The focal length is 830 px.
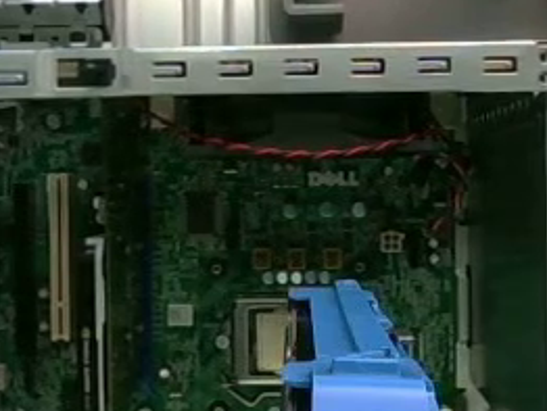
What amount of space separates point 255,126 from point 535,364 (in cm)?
18.9

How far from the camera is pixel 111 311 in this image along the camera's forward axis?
36.3 centimetres

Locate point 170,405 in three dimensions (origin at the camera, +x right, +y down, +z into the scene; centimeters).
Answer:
(-5.3, 10.4, 43.4)

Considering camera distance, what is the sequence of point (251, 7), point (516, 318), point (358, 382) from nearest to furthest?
1. point (358, 382)
2. point (516, 318)
3. point (251, 7)

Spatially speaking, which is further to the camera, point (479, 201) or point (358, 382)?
point (479, 201)

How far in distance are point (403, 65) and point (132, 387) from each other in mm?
213

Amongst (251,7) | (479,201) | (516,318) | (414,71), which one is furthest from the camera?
(251,7)

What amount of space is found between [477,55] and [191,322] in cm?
22.4

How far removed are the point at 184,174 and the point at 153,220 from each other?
1.13 inches

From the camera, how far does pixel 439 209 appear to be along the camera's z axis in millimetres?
426

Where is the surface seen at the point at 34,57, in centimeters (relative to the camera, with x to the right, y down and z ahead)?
(-8.0, -5.0, 27.7)

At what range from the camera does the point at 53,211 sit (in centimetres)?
42.5

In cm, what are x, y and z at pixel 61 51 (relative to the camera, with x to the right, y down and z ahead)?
(-7.0, -5.2, 27.7)

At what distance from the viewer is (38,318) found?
43.3 cm

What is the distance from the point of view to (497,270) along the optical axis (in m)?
0.374

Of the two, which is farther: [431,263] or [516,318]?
[431,263]

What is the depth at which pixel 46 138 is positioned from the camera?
1.424 feet

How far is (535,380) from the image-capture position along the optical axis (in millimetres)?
306

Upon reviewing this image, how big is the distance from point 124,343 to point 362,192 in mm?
141

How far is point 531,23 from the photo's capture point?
0.433m

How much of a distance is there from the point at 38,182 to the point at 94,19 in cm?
14.1

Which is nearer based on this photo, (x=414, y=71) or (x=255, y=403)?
(x=414, y=71)

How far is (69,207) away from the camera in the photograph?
1.395 ft
